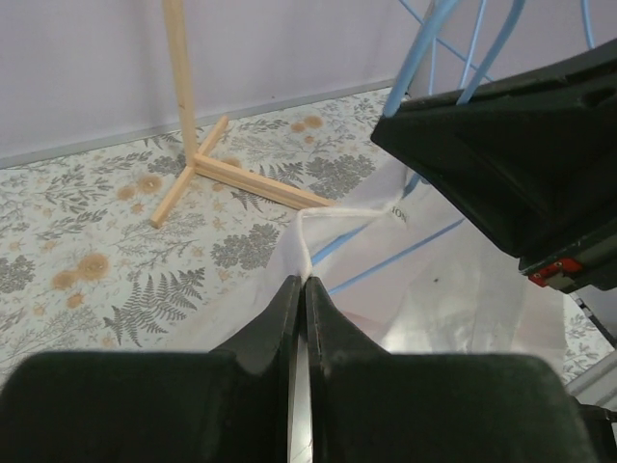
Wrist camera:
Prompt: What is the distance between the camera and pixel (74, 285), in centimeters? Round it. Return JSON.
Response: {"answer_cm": 54}

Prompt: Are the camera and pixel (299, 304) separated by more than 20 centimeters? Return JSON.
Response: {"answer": false}

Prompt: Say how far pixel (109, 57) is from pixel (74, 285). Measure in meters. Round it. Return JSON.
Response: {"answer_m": 0.36}

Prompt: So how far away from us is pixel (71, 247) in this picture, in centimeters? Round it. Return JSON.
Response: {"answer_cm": 57}

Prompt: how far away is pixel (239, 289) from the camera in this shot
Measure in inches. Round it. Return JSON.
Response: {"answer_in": 23}

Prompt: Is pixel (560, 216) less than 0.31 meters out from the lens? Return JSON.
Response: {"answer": true}

